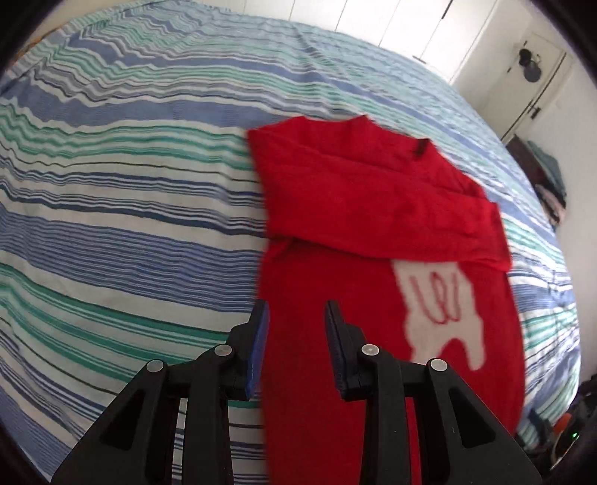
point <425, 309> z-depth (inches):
11.0
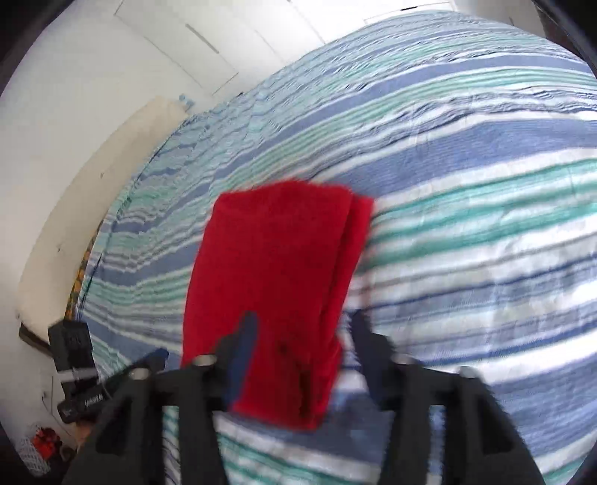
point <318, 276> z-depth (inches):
6.2
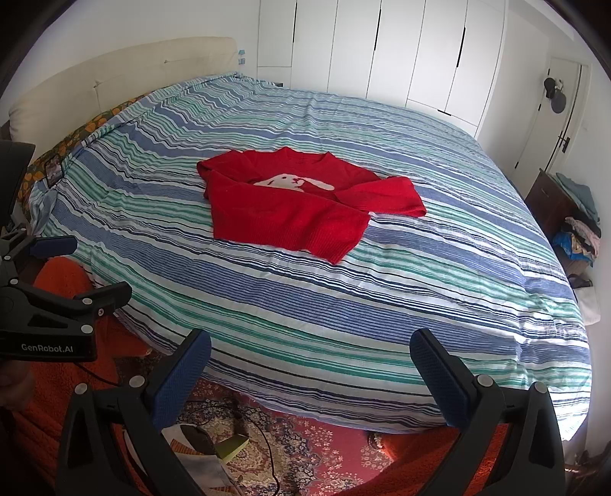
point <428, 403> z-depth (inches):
9.6
